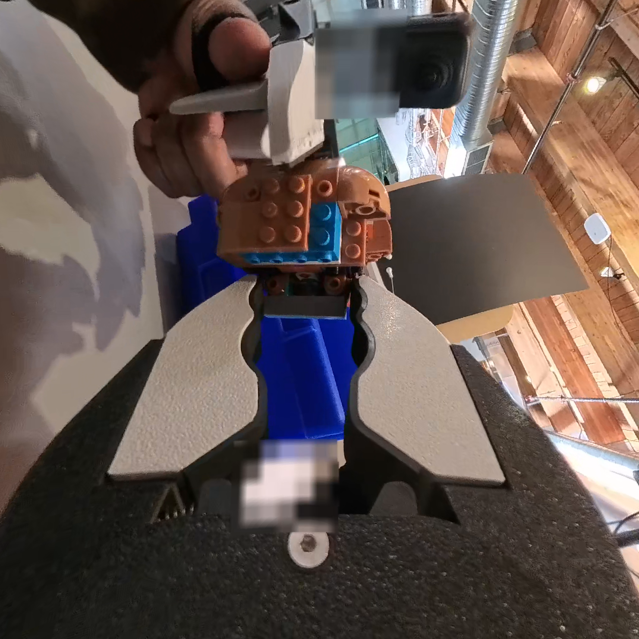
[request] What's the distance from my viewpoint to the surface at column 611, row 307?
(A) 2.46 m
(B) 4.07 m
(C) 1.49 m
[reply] B
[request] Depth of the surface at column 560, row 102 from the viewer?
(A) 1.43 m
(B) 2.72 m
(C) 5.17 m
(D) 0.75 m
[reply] B
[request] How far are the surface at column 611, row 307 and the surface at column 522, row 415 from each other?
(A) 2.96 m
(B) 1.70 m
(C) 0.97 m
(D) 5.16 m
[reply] D
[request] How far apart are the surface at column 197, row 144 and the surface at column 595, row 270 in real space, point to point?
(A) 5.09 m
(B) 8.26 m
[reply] A
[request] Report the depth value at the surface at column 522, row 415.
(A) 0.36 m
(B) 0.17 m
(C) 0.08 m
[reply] C
